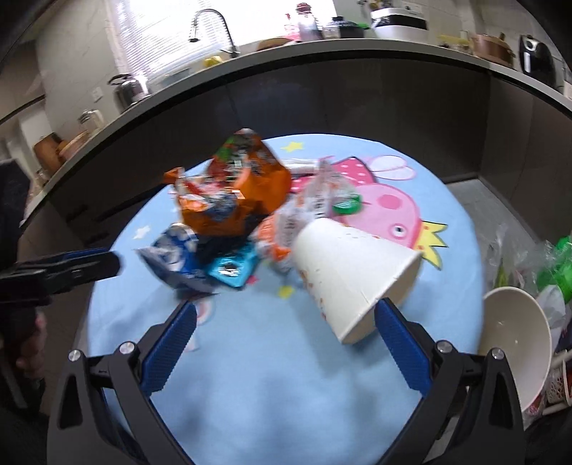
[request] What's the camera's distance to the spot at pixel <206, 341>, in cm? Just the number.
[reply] 17.0
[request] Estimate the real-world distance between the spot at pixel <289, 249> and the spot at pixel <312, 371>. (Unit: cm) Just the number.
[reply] 9.7
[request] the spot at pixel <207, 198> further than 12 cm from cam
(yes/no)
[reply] yes
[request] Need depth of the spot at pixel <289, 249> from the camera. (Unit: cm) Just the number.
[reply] 17.7
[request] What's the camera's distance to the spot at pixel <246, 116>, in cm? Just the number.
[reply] 75.2
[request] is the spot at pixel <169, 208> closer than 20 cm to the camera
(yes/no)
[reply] no
